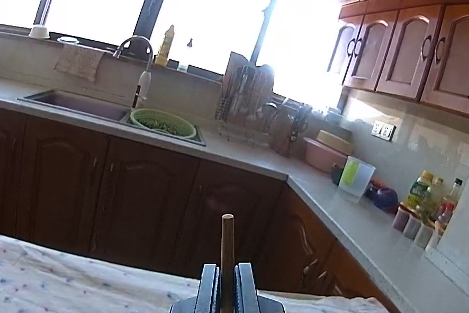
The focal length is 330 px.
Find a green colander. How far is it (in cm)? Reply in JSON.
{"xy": [154, 120], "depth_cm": 139.6}
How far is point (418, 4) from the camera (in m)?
0.999
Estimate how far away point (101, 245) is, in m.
1.307
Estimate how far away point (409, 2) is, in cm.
102.3
